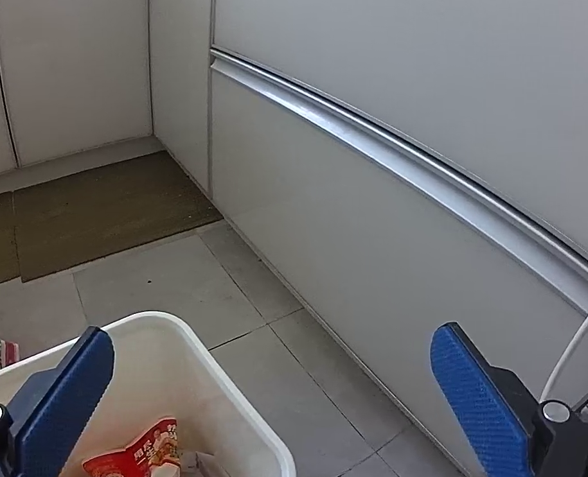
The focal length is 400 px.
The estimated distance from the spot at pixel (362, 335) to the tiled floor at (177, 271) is 41 cm.
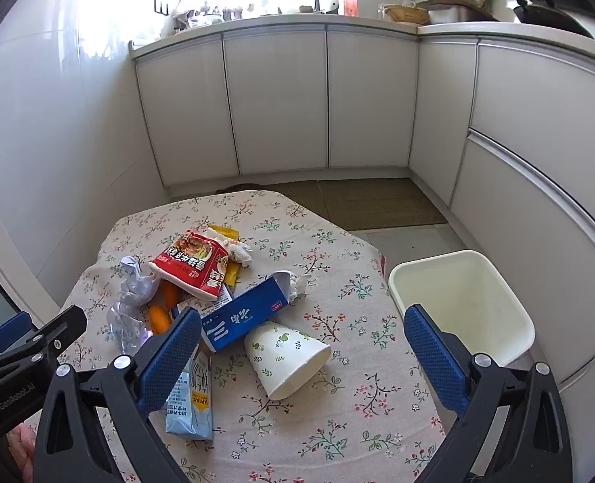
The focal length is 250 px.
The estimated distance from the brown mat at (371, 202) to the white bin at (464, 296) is 64 cm.
